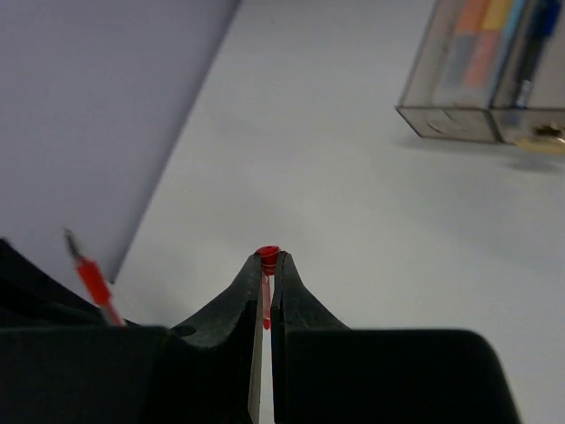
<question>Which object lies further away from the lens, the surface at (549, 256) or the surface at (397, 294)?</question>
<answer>the surface at (397, 294)</answer>
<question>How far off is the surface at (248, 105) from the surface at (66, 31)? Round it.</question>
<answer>30 centimeters</answer>
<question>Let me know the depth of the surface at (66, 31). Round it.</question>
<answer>55 centimeters</answer>
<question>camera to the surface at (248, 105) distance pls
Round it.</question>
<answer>58 centimeters</answer>
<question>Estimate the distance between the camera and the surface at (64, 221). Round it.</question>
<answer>64 centimeters</answer>
